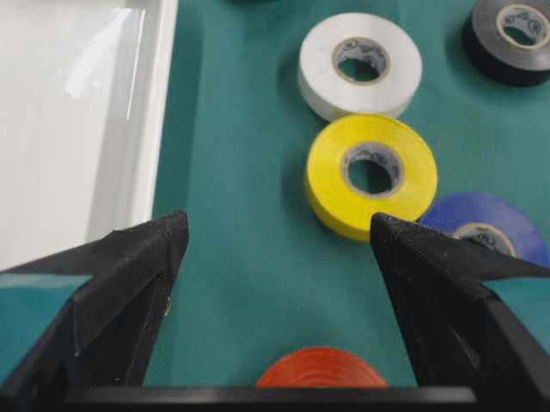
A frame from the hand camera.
what depth is the spot at pixel x=161, y=221 at
(1) 25.8 cm
(2) 15.0 cm
(3) 5.0 cm
(4) 8.7 cm
2

Determine whether the spot at pixel x=149, y=376 is located at a distance greater than 12 cm from the camera.
(1) Yes
(2) No
1

How far apart, point to point, are the spot at pixel x=380, y=342 and the spot at pixel x=149, y=376?
(1) 12.0 cm
(2) 25.1 cm
1

Is the spot at pixel x=166, y=221 less than 30 cm away from where the picture was taken?
(1) No
(2) Yes
2

Does the camera see the spot at pixel x=380, y=342 from a shorter distance than the spot at pixel x=456, y=138?
(1) No
(2) Yes
2

Between the spot at pixel x=453, y=21 and the spot at pixel x=350, y=168, what's closest to the camera?
(1) the spot at pixel x=453, y=21
(2) the spot at pixel x=350, y=168
2

How long would a straight line from the spot at pixel x=166, y=221 to the spot at pixel x=456, y=138 be?
(1) 16.6 cm
(2) 7.5 cm
(3) 24.6 cm
(4) 11.2 cm
3

